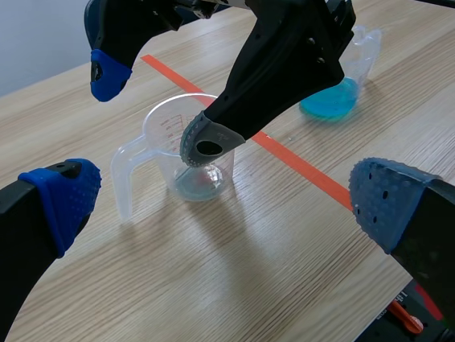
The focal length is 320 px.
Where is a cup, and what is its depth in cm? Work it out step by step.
Position in the image: (194, 184)
Edges: (156, 106), (180, 197)
Apparent size = √((180 - 156)² + (197 - 106)²) = 94 px
Physical size ≈ 10.1 cm
Depth = focal length · physical size / apparent size = 320 · 10.1 / 94 = 34.4 cm
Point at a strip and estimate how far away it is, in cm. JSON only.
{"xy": [330, 187], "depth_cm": 33.9}
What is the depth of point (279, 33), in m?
0.121
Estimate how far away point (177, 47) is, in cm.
62.4
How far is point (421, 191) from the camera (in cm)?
7.8
